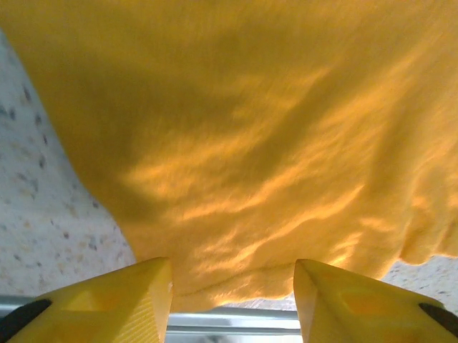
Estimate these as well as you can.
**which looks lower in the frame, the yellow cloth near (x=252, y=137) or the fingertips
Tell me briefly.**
In the frame, the fingertips appear lower than the yellow cloth near (x=252, y=137).

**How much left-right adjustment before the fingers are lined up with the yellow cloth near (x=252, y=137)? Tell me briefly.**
Looks like 0.6 centimeters right.

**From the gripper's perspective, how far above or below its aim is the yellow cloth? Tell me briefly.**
4.0 centimeters up relative to the gripper axis.

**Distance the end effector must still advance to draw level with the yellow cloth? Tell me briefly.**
2.1 centimeters in the pointing direction.

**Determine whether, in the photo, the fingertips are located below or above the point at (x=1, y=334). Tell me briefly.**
The fingertips appear above the point at (x=1, y=334) in the photo.

